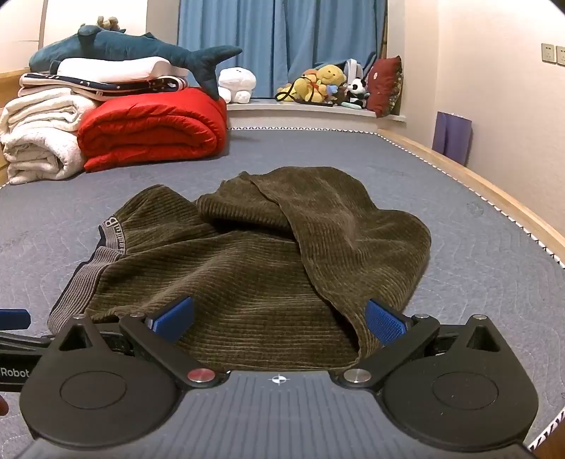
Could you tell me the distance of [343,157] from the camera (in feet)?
2.991

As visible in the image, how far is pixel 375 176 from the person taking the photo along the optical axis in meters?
0.744

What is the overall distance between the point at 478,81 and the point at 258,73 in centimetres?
148.9

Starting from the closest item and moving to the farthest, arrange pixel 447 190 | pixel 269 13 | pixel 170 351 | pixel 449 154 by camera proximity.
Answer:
1. pixel 170 351
2. pixel 447 190
3. pixel 449 154
4. pixel 269 13

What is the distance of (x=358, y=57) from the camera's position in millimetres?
1661

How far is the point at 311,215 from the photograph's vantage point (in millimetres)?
413

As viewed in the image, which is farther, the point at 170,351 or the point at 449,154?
the point at 449,154

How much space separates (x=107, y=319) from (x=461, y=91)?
1650mm

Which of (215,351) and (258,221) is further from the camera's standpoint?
(258,221)

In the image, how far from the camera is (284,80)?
171.7cm

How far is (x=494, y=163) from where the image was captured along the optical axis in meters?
0.920

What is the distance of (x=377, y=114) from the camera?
1314 millimetres

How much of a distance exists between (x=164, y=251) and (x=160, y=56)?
93.3cm

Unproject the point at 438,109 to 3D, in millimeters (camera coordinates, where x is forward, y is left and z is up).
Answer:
(1253, -932, 765)

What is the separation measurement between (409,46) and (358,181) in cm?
122.4

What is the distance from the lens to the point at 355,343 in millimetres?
264

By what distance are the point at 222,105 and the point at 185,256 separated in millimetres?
898

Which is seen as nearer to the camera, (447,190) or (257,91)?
(447,190)

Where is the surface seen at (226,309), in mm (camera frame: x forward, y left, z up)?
(296, 66, -86)

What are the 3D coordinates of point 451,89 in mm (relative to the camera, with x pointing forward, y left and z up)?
(1094, -952, 830)

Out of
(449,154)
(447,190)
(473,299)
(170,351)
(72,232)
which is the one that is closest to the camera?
(170,351)

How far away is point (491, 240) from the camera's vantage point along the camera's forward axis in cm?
45.5

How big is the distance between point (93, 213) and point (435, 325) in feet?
2.211
